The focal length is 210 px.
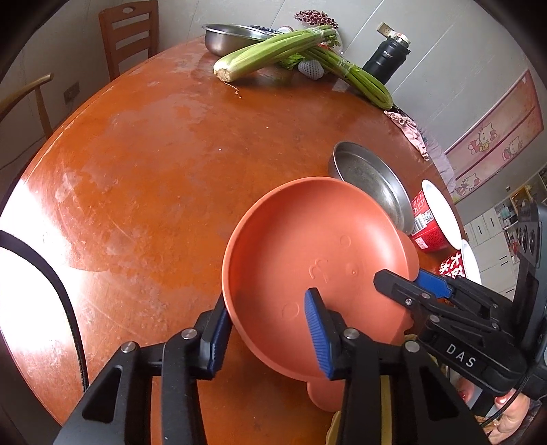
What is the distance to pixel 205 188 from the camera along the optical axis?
158 millimetres

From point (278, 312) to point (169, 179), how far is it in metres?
0.129

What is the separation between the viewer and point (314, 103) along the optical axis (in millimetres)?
314

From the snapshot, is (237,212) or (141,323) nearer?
(141,323)

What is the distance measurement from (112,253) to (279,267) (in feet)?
0.376

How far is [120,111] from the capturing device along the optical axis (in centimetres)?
16.0

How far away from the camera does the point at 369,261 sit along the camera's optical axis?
16.0 centimetres

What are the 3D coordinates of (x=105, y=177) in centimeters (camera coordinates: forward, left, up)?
(12.8, 13.7, 5.1)

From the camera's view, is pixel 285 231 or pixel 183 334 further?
pixel 285 231

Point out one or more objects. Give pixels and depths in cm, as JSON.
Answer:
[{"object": "worktop", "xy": [131, 228], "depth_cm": 12.2}]

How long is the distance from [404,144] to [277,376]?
0.581 m

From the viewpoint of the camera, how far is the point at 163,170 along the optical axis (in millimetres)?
151

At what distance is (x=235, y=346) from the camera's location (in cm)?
11.7

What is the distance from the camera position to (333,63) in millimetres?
366

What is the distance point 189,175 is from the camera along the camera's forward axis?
0.158 m

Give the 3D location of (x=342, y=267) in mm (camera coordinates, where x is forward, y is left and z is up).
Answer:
(155, -55, -22)

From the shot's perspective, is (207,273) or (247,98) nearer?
(207,273)

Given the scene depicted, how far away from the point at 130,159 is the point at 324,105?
1.121ft
